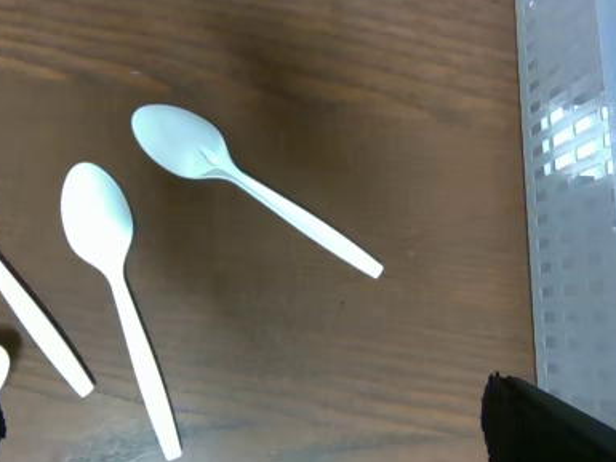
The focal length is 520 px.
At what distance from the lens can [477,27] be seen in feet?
1.133

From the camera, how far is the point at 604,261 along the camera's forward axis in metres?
0.244

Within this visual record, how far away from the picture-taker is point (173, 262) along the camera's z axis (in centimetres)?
28.3

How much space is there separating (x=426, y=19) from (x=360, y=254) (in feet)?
0.520

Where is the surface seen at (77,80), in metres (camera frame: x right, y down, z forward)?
(-0.136, -0.089, 0.290)

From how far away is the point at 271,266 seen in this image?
293 mm

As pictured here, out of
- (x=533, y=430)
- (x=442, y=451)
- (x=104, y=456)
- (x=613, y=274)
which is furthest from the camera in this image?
(x=442, y=451)

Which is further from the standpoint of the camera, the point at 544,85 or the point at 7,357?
the point at 544,85

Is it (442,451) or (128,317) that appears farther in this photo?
(442,451)

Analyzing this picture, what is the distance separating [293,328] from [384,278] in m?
0.060

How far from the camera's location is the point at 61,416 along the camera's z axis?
258 mm

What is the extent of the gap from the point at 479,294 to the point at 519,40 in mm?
162

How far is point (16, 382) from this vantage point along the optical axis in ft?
0.841

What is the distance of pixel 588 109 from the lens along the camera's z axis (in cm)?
26.1

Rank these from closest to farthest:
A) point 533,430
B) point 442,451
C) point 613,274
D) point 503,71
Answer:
point 533,430 < point 613,274 < point 442,451 < point 503,71

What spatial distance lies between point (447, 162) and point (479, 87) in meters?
0.055

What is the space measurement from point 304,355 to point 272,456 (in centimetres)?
5.5

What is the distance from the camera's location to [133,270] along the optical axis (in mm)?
278

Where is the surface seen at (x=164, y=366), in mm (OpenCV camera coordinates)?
(-78, 73, 273)

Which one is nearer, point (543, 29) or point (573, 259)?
point (573, 259)

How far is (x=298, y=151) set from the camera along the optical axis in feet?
1.011

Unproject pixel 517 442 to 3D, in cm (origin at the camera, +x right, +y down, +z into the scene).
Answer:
(3.3, 3.4, 9.0)

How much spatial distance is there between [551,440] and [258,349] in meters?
0.215
